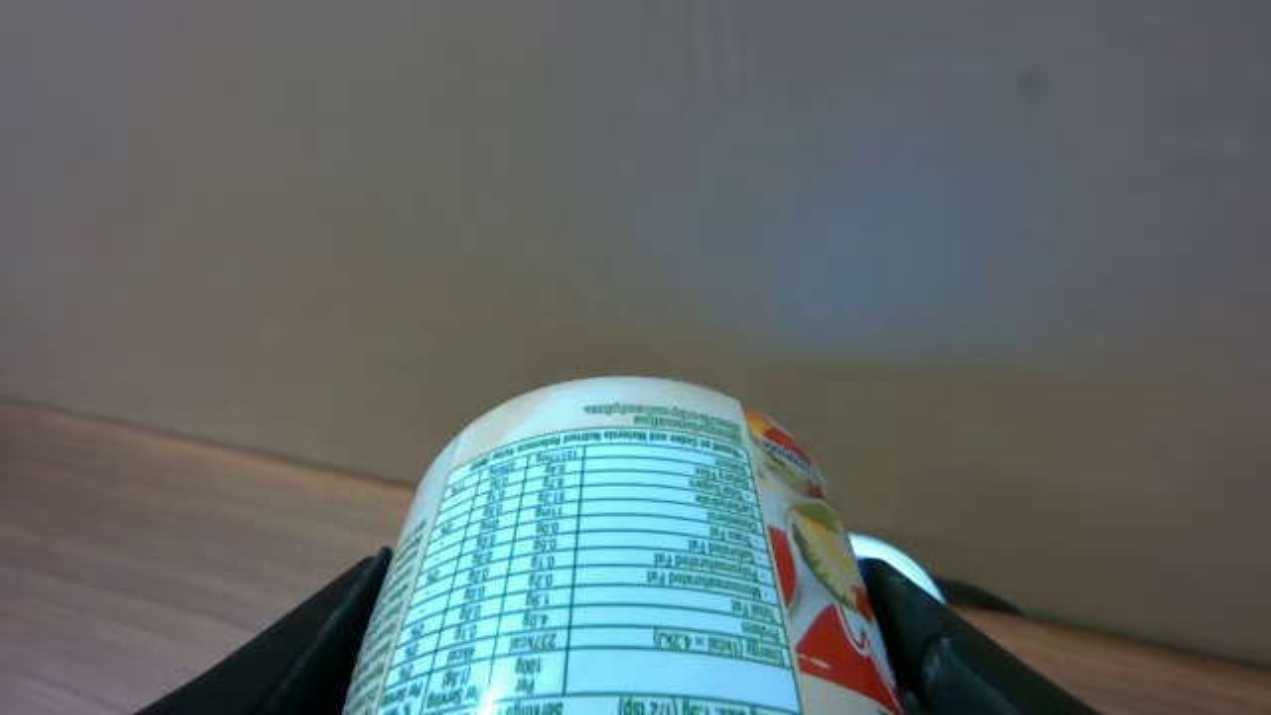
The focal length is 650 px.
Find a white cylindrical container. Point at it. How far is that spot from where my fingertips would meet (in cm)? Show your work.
Where the fingertips would meet: pixel (627, 592), depth ≈ 9.5 cm
White cylindrical container: pixel (624, 578), depth ≈ 6.4 cm
Ahead = object depth - fingertip depth = 6.4 - 9.5 = -3.1 cm
Right of the fingertips ≈ 0.0 cm
Down from the fingertips ≈ -1.3 cm
Straight-line distance = √(ahead² + right² + down²) = √((-3.1)² + 0.0² + (-1.3)²) = 3.4 cm
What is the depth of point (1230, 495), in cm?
18.9
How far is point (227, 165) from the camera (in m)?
0.262
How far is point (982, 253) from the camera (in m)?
0.173
